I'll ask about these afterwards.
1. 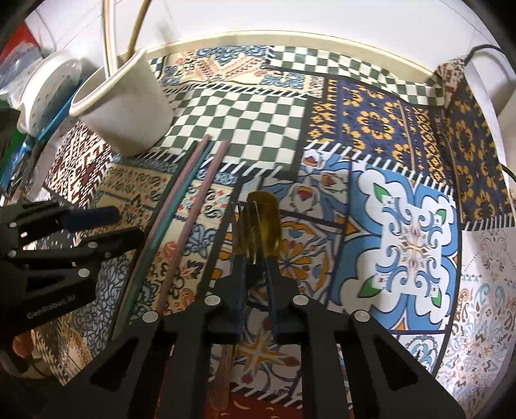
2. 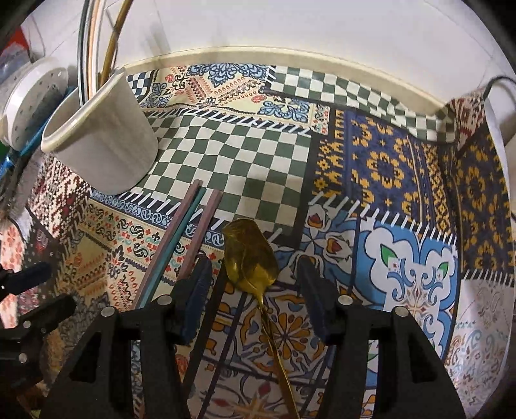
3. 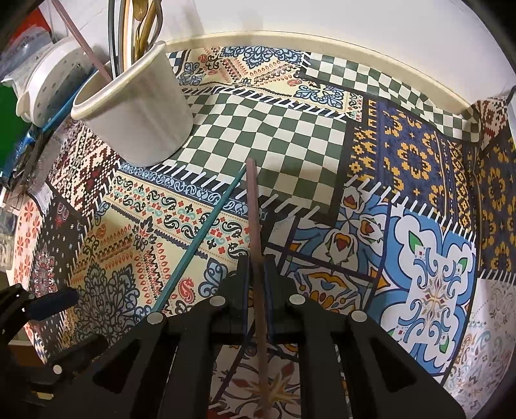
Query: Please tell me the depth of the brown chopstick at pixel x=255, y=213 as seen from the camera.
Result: 13.5 cm
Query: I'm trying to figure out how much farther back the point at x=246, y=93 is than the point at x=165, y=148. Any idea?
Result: 2.5 cm
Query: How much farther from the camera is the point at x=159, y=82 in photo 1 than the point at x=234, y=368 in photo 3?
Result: 13.2 cm
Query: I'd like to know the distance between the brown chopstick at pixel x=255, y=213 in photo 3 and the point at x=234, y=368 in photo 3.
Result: 11.0 cm
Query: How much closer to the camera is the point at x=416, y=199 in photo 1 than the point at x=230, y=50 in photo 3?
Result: 6.6 cm
